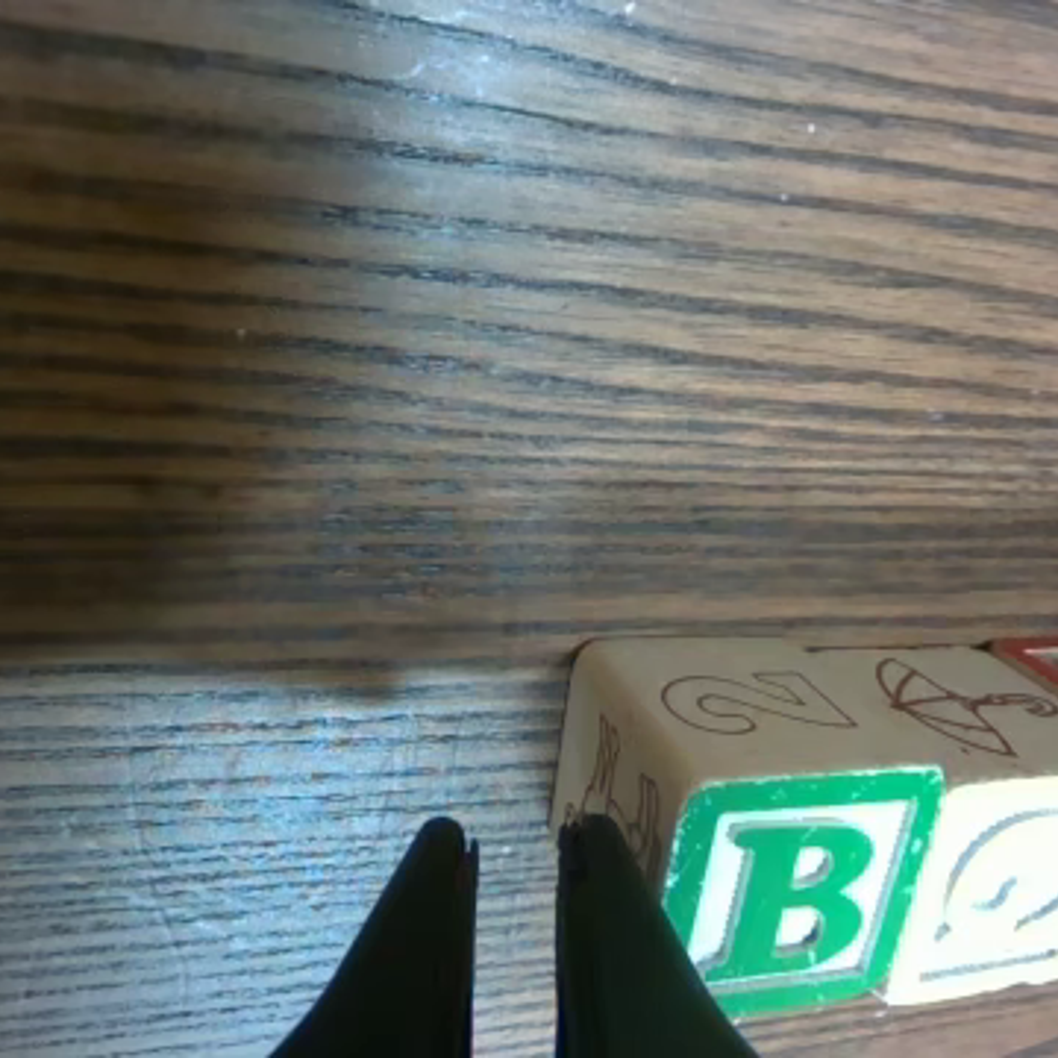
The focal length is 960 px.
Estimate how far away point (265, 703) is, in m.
0.11
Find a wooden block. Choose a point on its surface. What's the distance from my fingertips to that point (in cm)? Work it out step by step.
Where the fingertips would meet: pixel (494, 869), depth ≈ 9.5 cm
Wooden block: pixel (771, 750), depth ≈ 9.4 cm
Forward = object depth - fingertip depth = 9.4 - 9.5 = -0.1 cm
Right of the fingertips ≈ 2.7 cm
Down from the fingertips ≈ -1.2 cm
Total distance = √(forward² + right² + down²) = √((-0.1)² + 2.7² + (-1.2)²) = 3.0 cm
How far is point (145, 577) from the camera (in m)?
0.10
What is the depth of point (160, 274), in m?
0.09
